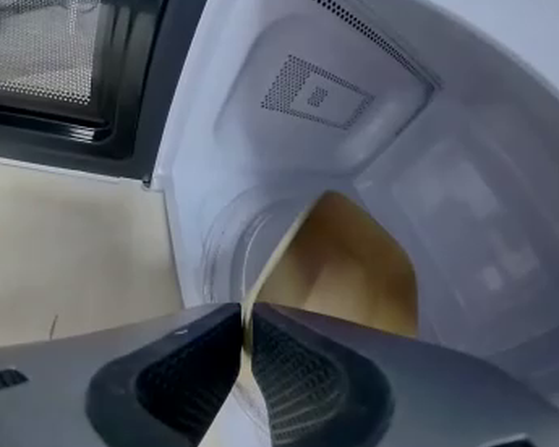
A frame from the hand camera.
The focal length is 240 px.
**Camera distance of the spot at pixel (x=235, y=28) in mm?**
112 mm.

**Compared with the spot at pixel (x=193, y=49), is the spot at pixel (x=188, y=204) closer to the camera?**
No.

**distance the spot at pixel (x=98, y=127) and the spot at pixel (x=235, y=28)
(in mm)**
137 mm.

